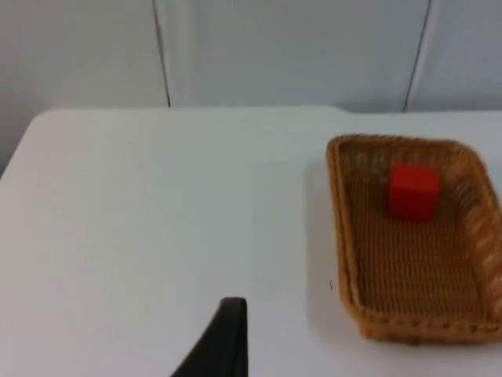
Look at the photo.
Judging by the image, how wide do you think the cube is?
Answer: I'd put it at 53 mm.
What's the camera's distance to the cube?
Answer: Roughly 559 mm from the viewpoint.
At what distance from the camera does the basket appear?
Answer: Looks like 537 mm.
